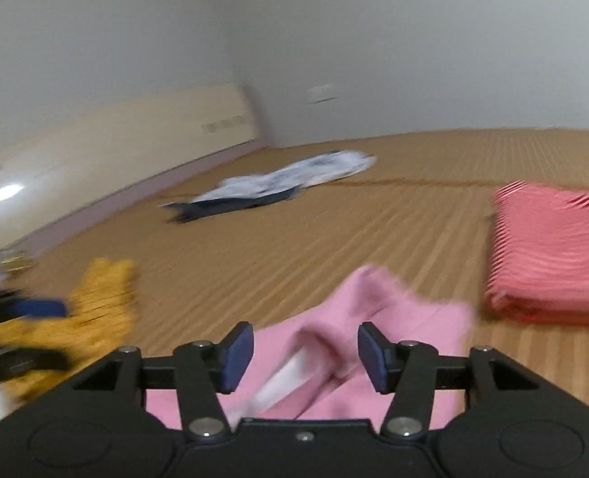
### In this image, is the spot at (460, 276) over 0.2 meters away from the camera? (Y/N)
Y

### Give me the depth of the spot at (559, 302). Measure in metres. Answer in a sentence.
Its depth is about 0.22 meters.

### Figure out whether the spot at (95, 174) or the spot at (230, 147) is nearer the camera. Tell me briefly.
The spot at (95, 174), by the look of it.

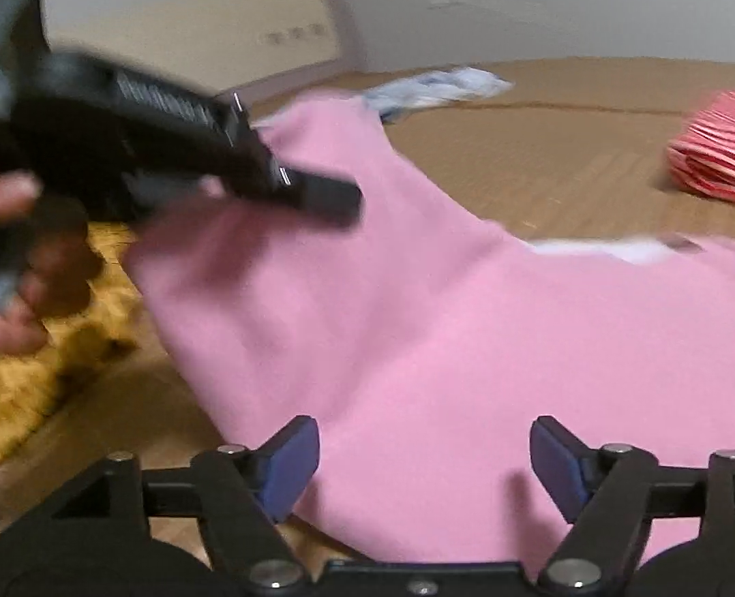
### In this image, is the spot at (16, 424) over 0.5 meters away from the camera? (Y/N)
N

### Give me the depth of the spot at (642, 360). Measure in metres. Answer in a sentence.
Its depth is about 0.21 meters.

### Figure out whether the spot at (308, 449) or the spot at (714, 60) is nearer the camera. Tell me briefly.
The spot at (308, 449), by the look of it.

